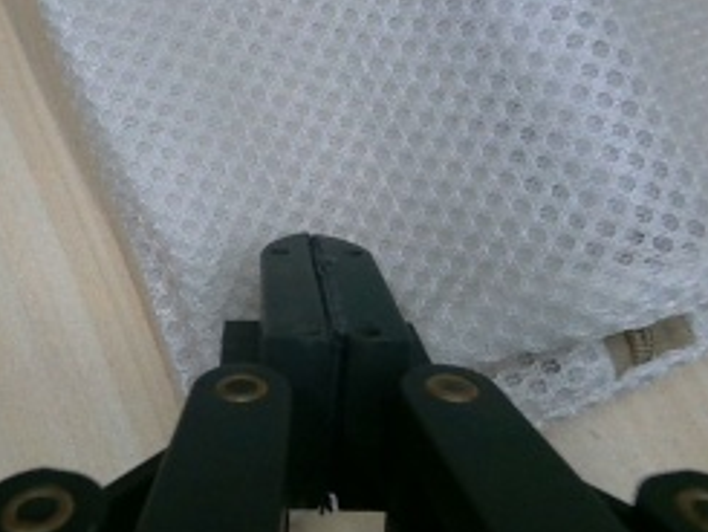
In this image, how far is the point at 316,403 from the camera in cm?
7.4

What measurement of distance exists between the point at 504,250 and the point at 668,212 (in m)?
0.027

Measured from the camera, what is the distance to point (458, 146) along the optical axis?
107 mm

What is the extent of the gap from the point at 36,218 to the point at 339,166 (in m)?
0.058

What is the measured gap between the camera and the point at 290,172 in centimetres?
10.4

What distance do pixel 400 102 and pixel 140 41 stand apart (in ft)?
0.172

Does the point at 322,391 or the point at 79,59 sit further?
the point at 79,59

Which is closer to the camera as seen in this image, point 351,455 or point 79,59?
point 351,455

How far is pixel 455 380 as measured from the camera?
0.238ft

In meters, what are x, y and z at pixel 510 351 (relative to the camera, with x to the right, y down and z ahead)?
(0.024, 0.013, 0.102)

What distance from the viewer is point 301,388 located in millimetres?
74

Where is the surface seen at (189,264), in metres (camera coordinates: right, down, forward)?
(-0.027, 0.000, 0.099)

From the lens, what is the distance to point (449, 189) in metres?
0.106

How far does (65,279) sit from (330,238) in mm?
52

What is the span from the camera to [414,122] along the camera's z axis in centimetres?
10.7

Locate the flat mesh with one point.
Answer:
[455,93]

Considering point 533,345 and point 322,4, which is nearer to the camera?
point 533,345

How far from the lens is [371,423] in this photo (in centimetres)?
7.5
